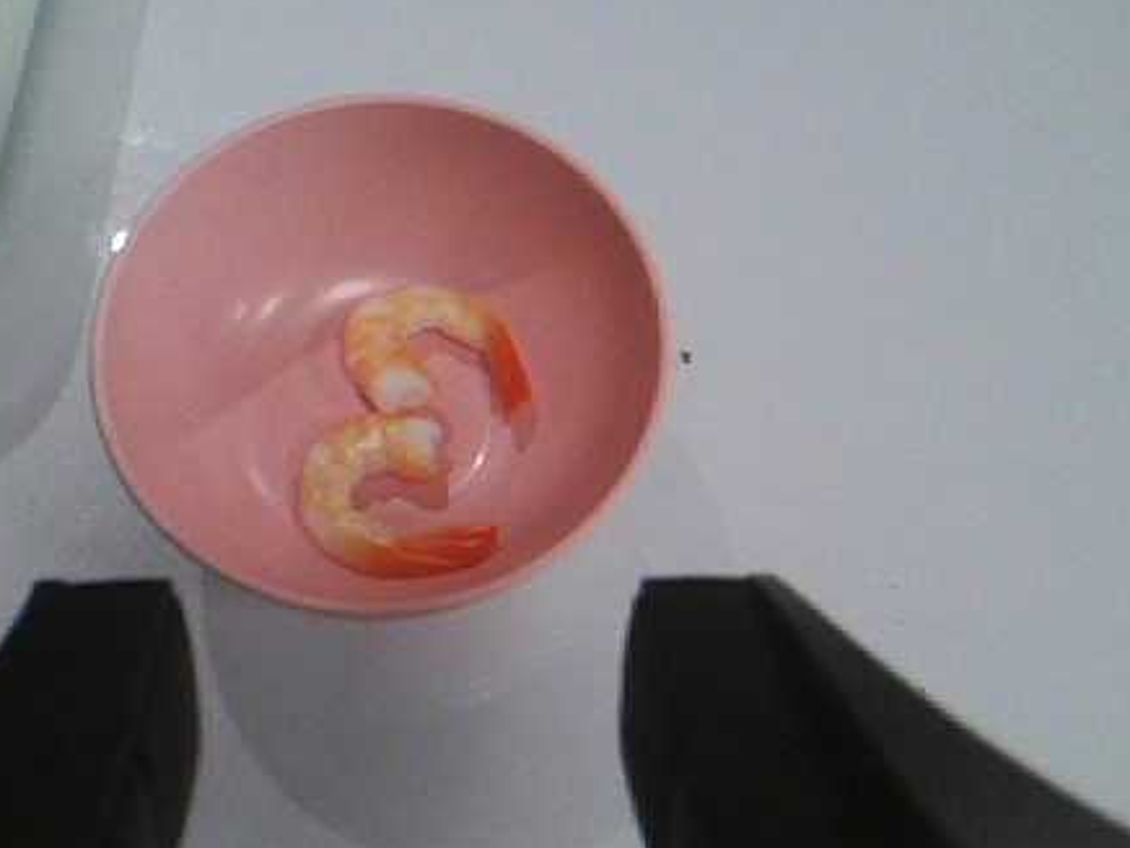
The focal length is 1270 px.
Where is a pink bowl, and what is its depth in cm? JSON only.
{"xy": [348, 198], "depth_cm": 33.9}
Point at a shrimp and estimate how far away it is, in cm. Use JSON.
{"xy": [400, 444], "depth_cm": 32.8}
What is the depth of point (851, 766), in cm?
8.6
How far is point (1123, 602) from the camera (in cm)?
31.9
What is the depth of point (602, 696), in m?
0.314
